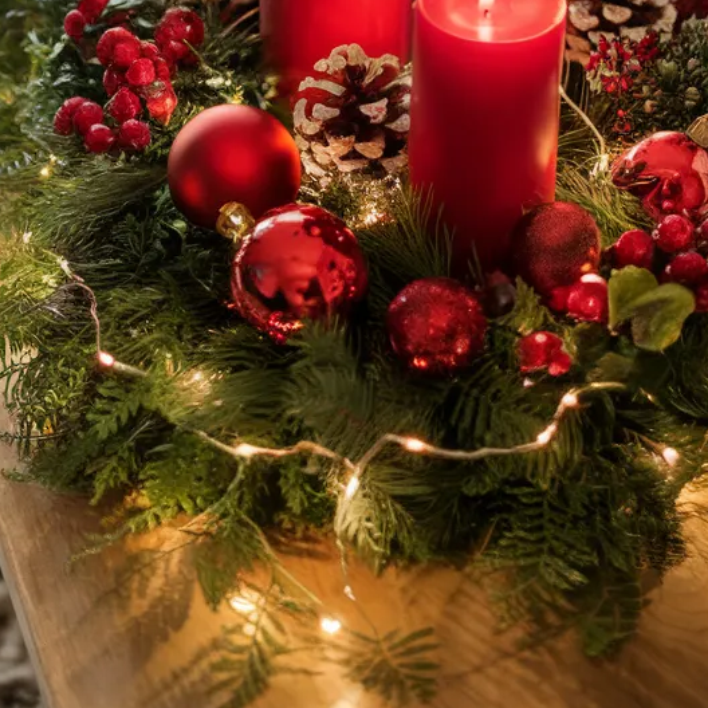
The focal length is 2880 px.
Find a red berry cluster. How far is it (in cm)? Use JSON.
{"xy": [133, 85], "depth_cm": 134.7}
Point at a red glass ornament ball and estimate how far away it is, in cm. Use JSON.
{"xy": [297, 270], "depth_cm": 124.8}
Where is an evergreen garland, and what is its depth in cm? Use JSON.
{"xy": [160, 274], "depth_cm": 131.4}
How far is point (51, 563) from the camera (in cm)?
124.2
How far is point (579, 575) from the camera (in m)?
1.209
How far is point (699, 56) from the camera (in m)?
1.390
